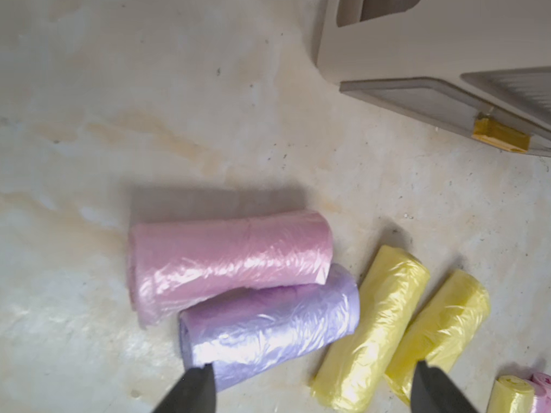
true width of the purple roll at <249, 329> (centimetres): 3.7
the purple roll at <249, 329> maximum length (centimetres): 9.7
